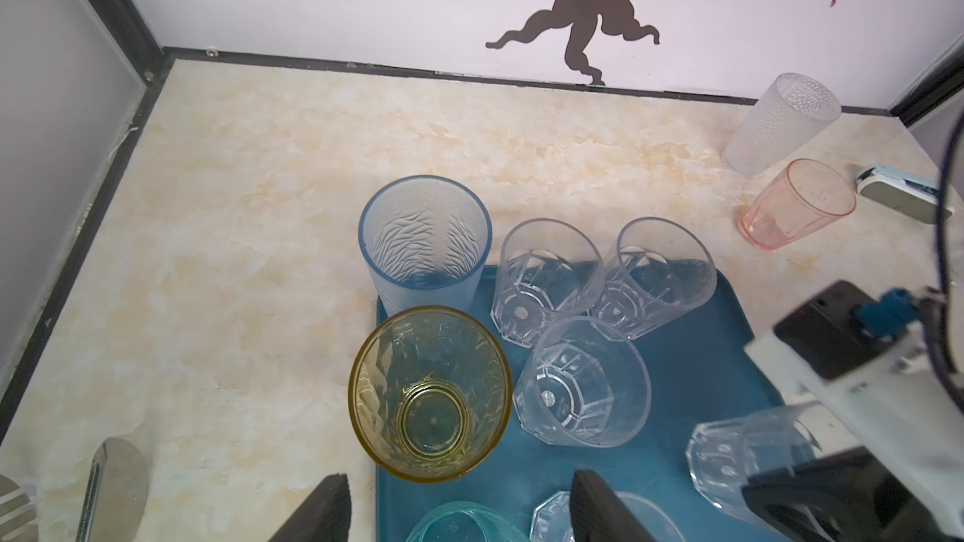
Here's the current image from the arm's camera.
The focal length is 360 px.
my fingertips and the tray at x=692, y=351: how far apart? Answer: 360 mm.
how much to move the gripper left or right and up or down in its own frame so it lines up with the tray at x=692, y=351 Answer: Right: 241 mm / down: 128 mm.
